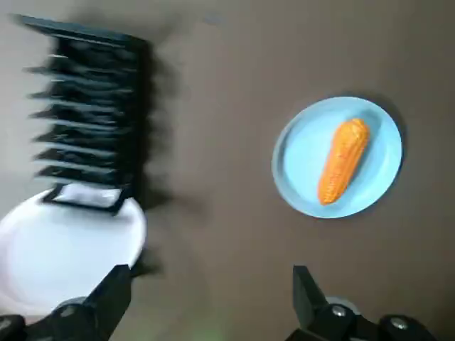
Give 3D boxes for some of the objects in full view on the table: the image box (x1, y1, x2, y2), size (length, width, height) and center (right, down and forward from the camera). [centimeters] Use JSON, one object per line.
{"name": "black dish rack", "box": [16, 16, 151, 215], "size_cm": [22.8, 13.4, 7.3], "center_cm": [-18.5, -6.4, 36.8]}

